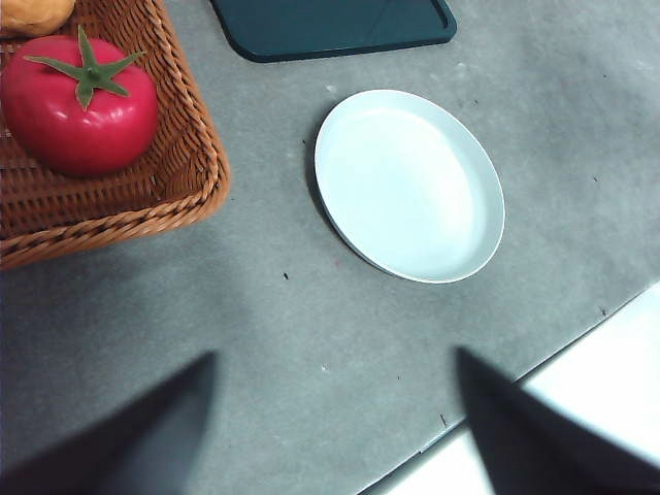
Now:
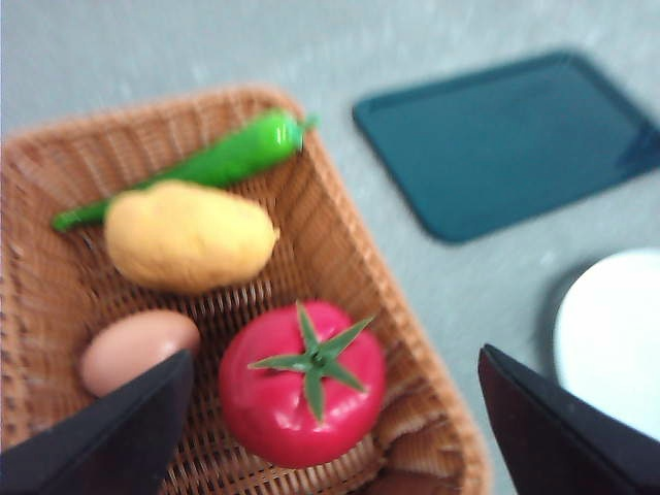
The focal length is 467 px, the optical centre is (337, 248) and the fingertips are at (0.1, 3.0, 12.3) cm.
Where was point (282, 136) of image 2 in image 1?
out of view
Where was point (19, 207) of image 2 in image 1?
out of view
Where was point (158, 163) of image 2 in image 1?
out of view
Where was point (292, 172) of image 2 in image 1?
out of view
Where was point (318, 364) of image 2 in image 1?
[93, 78]
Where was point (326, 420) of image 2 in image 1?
[94, 117]
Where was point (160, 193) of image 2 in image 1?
out of view
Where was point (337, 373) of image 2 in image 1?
[109, 86]
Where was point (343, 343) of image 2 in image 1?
[118, 68]
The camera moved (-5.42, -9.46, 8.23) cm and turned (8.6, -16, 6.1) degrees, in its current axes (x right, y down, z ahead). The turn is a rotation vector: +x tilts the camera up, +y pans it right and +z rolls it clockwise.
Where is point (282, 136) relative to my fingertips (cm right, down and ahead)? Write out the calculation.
In image 1: out of view, so can't triangulate
Depth ≈ 29.0 cm
Right of the camera = (x - centre x) × depth / focal length = (282 - 337) × 29.0 / 467 = -3.4 cm
Down from the camera = (y - centre y) × depth / focal length = (136 - 248) × 29.0 / 467 = -7.0 cm
Offset = (right, down, depth) - fingertips = (-3.4, -7.0, 29.0) - (0.1, 3.0, 12.3) = (-3.5, -10.0, 16.7) cm
If I closed now, would that point be between the fingertips? no
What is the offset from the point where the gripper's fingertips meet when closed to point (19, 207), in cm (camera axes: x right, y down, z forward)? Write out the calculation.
In image 1: out of view, so can't triangulate
Depth ≈ 27.0 cm
Right of the camera = (x - centre x) × depth / focal length = (19 - 337) × 27.0 / 467 = -18.4 cm
Down from the camera = (y - centre y) × depth / focal length = (207 - 248) × 27.0 / 467 = -2.4 cm
Offset = (right, down, depth) - fingertips = (-18.4, -2.4, 27.0) - (0.1, 3.0, 12.3) = (-18.5, -5.4, 14.7) cm
If I closed now, would that point be between the fingertips? no
